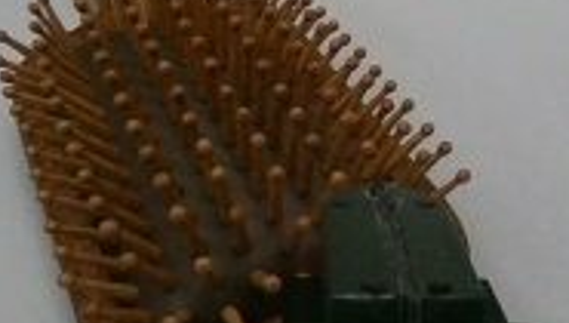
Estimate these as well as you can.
Q: Depth reading at point (146, 189)?
A: That's 0.138 metres.
Q: What distance is point (164, 161) from the camera at?
A: Roughly 0.141 metres from the viewpoint.
Q: How far into the scene is point (515, 161), counting from the camera?
A: It's about 0.180 metres away.
Q: Relative to point (124, 315), how far back does point (186, 81) sit?
A: About 0.059 metres further away.
Q: Please tell me whether point (149, 318) or point (306, 53) is farther from the camera.
A: Point (306, 53) is the more distant one.
Q: Determine the distance from point (186, 81) to point (515, 161).
A: Close to 0.091 metres.
